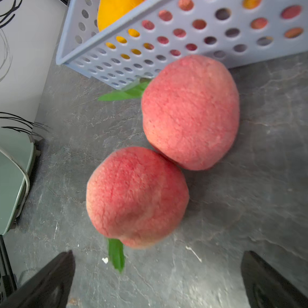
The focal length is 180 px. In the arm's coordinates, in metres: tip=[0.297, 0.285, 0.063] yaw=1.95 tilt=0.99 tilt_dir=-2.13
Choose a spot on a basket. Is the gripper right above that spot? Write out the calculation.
Basket: at (267, 44)
Spot straight below the gripper: (207, 246)
Offset right in the picture ≈ 0.060 m
Offset up in the picture ≈ 0.119 m
Picture right, in the arm's axes = (cos(yaw), sin(yaw)) = (cos(1.95), sin(1.95)) = (-0.370, 0.929)
Picture up, in the arm's axes = (-sin(yaw), cos(yaw)) = (-0.929, -0.370)
Move = offset right × picture right + offset up × picture up = 0.060 × (-0.370, 0.929) + 0.119 × (-0.929, -0.370) = (-0.133, 0.012) m
Target = tip + move = (0.297, 0.285) + (-0.133, 0.012) = (0.164, 0.297) m
Length of the move = √((-0.133)² + 0.012²) = 0.134 m
Lined up (within 0.02 m)? 0.134 ≥ 0.02, so no
